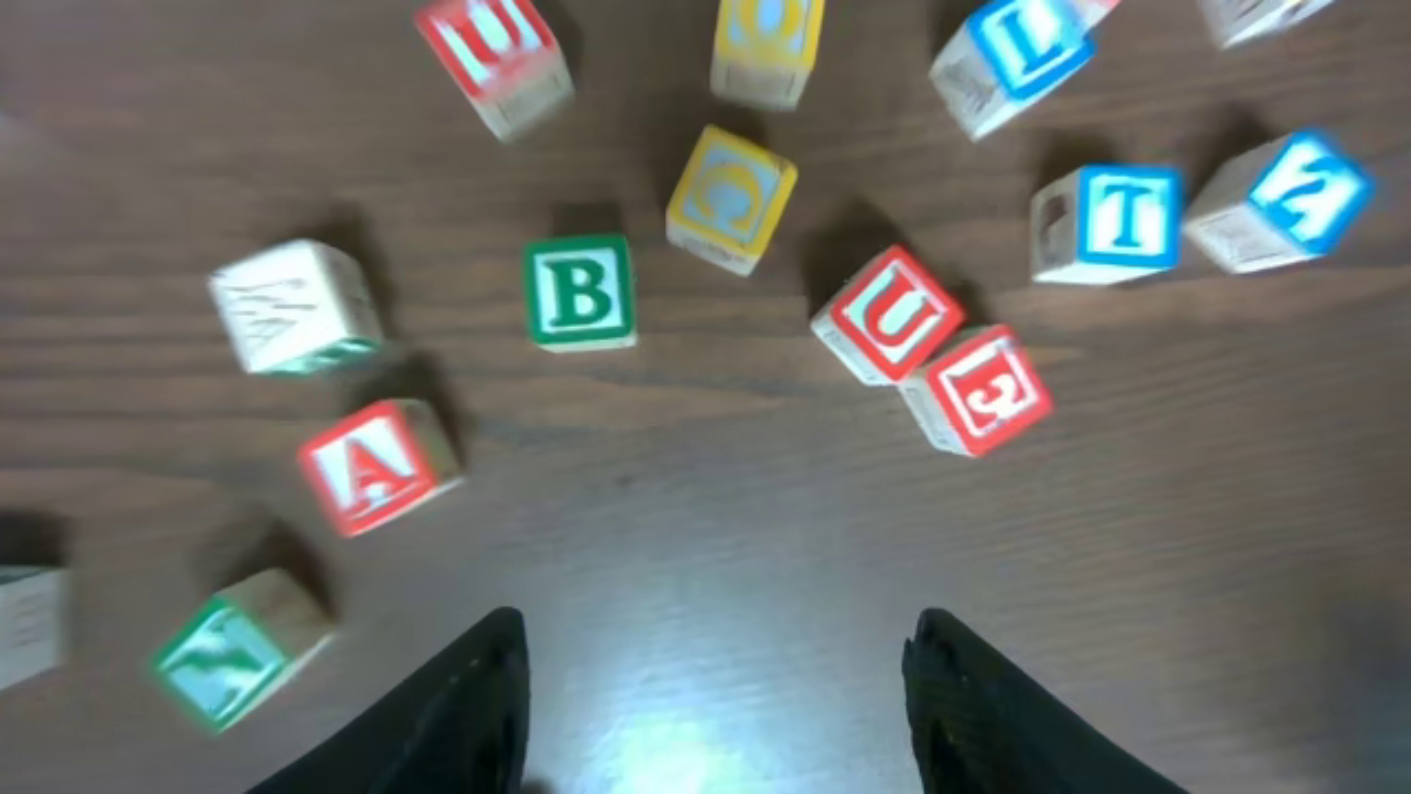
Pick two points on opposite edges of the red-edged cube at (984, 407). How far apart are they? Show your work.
Physical size ≈ 3.1 cm
Opposite edges: (948, 352), (1006, 440)
Size in the image = sqrt((1006 - 948)^2 + (440 - 352)^2) = 105 px
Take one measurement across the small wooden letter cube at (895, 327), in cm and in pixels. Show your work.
Physical size ≈ 3.1 cm
Opposite edges: (849, 281), (925, 358)
Size in the image = sqrt((925 - 849)^2 + (358 - 281)^2) = 108 px
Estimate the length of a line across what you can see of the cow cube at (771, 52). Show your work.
Physical size ≈ 2.9 cm
Opposite edges: (714, 46), (815, 57)
Size in the image = sqrt((815 - 714)^2 + (57 - 46)^2) = 102 px
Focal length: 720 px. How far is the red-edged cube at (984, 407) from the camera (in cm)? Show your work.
Depth = focal length * physical size / size in the image = 720 * 3.1 / 105 = 21.3 cm
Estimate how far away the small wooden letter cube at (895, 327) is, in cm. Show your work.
Depth = focal length * physical size / size in the image = 720 * 3.1 / 108 = 20.7 cm
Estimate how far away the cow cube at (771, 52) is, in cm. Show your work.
Depth = focal length * physical size / size in the image = 720 * 2.9 / 102 = 20.5 cm
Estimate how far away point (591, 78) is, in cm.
23.3
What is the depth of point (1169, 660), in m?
0.245
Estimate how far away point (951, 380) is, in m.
0.209
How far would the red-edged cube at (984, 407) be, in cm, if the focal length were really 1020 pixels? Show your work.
Depth = focal length * physical size / size in the image = 1020 * 3.1 / 105 = 30.1 cm
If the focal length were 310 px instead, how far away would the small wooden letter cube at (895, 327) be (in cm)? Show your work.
Depth = focal length * physical size / size in the image = 310 * 3.1 / 108 = 8.9 cm
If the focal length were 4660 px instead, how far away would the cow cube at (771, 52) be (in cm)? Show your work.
Depth = focal length * physical size / size in the image = 4660 * 2.9 / 102 = 132.5 cm
